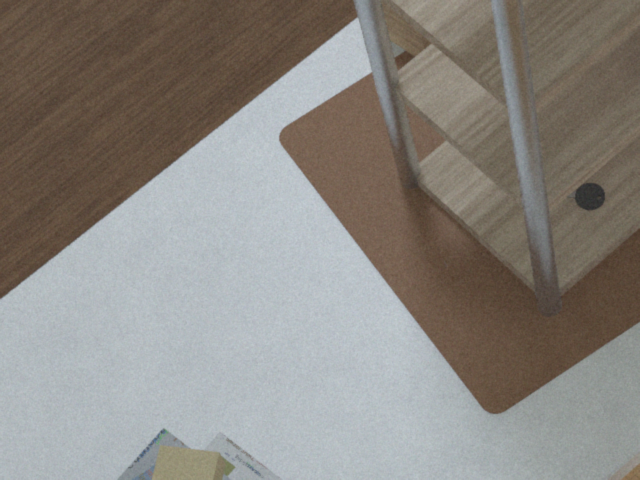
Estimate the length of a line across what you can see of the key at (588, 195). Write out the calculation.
Actual size ~ 2.6 cm
Edges: (580, 207), (596, 184)
Apparent size = sqrt((596 - 580)**2 + (207 - 184)**2) = 28 px
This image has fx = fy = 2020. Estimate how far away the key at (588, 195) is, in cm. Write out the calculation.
Distance = focal length * actual size / apparent size = 2020 * 2.6 / 28 = 187.6 cm
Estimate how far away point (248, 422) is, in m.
1.738
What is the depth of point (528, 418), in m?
1.697
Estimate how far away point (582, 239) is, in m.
1.751
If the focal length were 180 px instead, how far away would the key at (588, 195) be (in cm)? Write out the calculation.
Distance = focal length * actual size / apparent size = 180 * 2.6 / 28 = 16.7 cm
